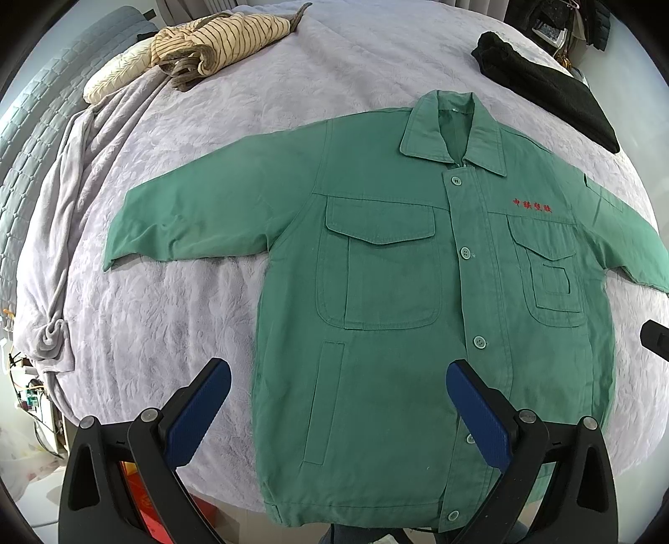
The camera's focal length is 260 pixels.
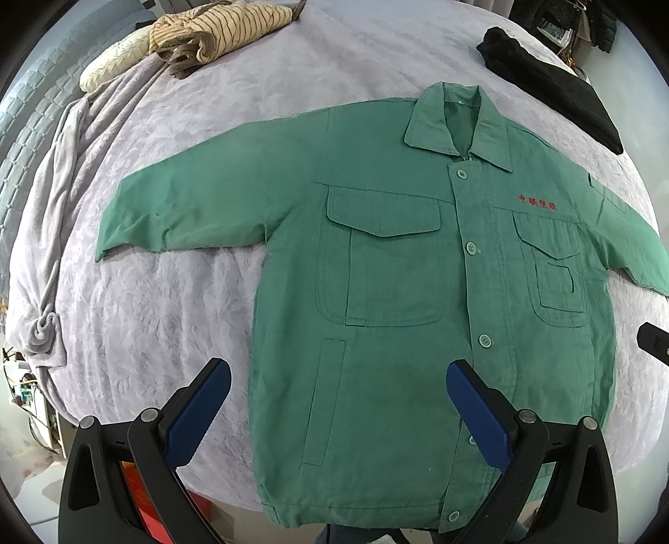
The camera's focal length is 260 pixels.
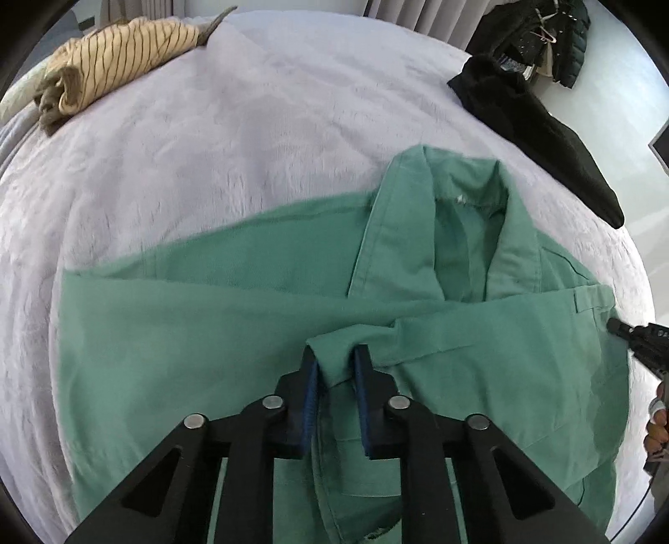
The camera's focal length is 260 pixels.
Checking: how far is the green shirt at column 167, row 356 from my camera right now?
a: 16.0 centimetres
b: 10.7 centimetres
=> b
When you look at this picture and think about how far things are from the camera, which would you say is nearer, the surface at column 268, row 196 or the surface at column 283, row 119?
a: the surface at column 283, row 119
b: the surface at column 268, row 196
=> b
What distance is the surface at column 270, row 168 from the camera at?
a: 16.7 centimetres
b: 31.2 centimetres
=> a
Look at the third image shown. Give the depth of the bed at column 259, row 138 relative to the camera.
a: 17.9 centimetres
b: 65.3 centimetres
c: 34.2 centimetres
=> a
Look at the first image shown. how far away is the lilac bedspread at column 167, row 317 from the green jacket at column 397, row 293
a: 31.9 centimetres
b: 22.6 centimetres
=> a
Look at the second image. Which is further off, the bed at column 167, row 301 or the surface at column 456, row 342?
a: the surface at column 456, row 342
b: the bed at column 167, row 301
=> b
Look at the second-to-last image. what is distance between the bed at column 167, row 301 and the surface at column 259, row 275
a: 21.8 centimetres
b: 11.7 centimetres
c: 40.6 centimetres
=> b
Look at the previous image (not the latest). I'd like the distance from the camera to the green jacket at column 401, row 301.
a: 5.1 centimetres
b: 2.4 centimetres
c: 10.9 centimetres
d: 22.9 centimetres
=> d
